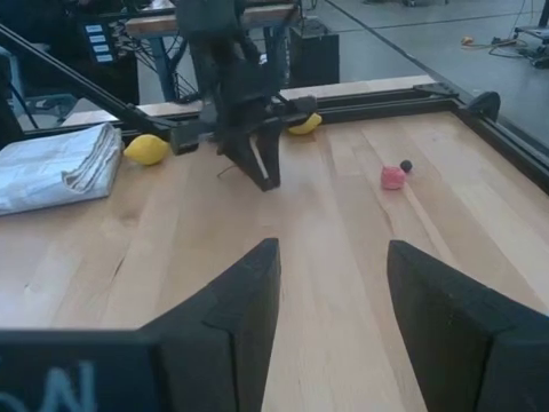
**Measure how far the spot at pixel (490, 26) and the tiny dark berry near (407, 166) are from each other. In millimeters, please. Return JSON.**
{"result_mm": 4619}

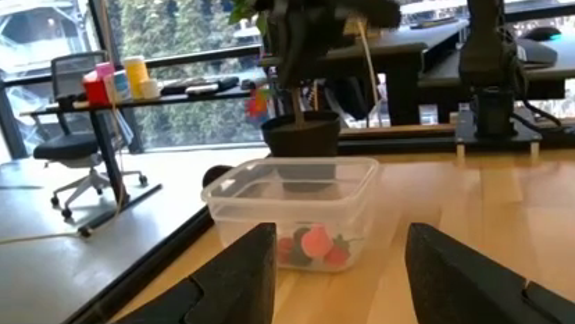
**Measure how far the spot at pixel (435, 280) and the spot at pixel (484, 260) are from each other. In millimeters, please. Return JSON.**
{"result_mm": 10}

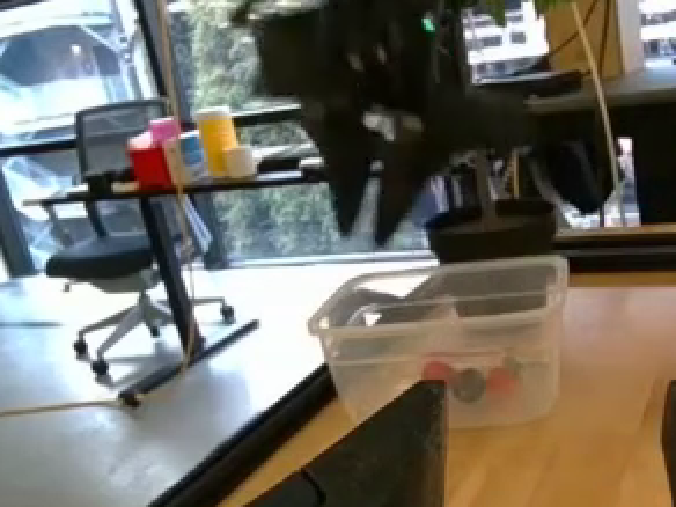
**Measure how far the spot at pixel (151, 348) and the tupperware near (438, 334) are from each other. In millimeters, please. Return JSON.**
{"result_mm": 3094}

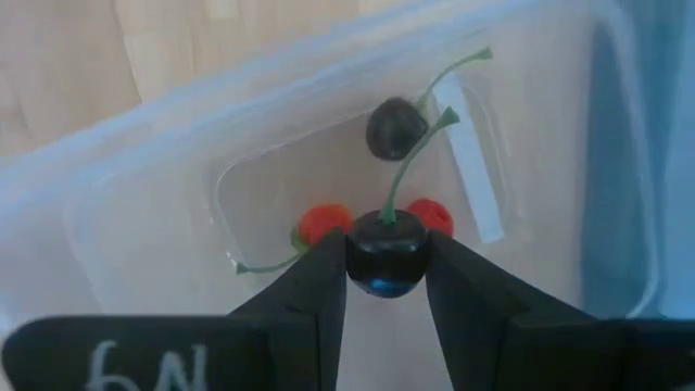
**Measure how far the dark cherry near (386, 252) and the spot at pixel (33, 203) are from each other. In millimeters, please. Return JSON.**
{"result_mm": 154}

